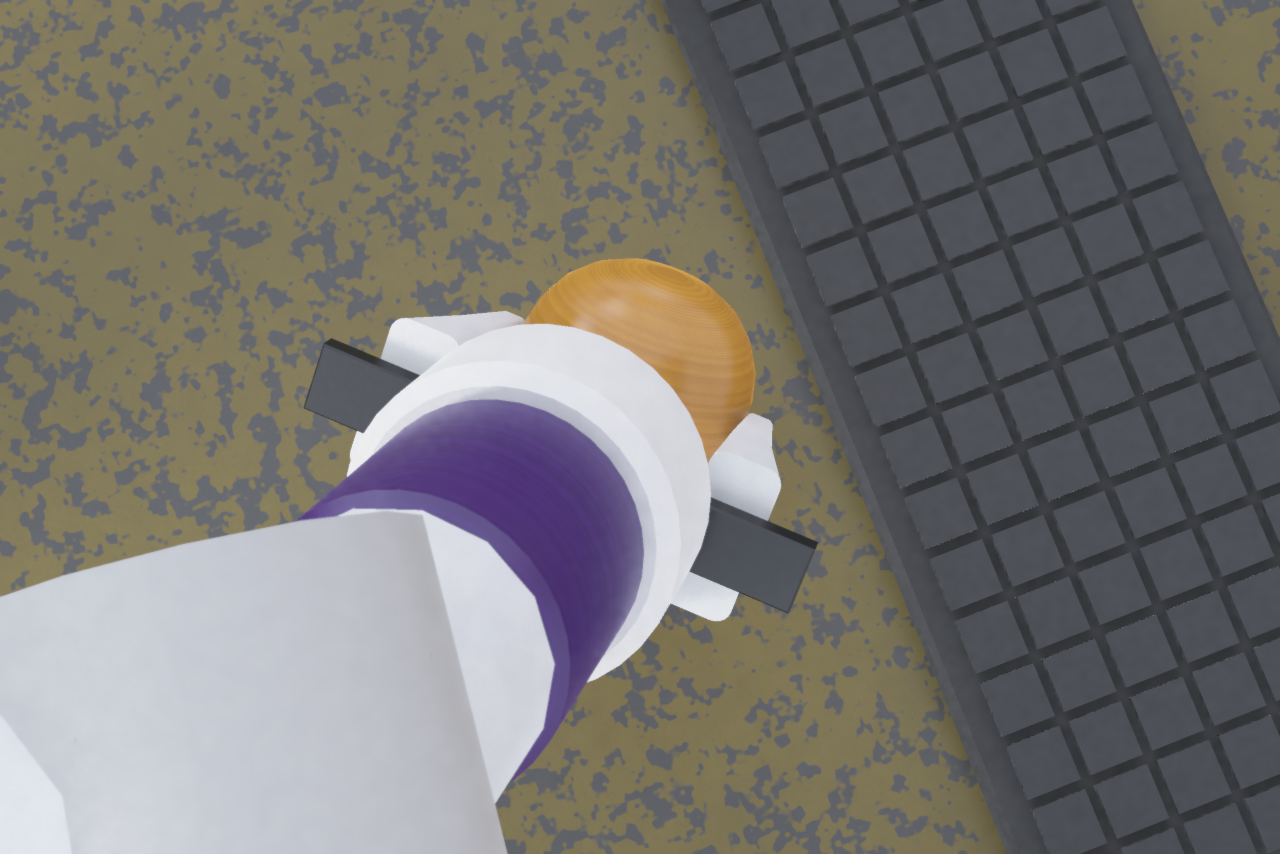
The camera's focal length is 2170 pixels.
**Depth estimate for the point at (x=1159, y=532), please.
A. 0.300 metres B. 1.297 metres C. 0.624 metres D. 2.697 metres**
C.

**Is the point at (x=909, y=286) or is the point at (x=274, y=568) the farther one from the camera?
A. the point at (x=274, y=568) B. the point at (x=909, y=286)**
B.

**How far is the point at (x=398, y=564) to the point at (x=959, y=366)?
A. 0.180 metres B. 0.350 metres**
B.

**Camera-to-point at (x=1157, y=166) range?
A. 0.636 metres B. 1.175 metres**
A.

